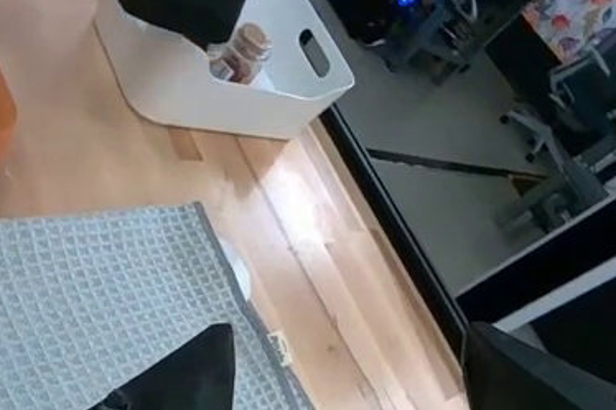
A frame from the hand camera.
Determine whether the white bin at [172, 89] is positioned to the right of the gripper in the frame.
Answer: no
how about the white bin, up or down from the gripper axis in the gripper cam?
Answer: up
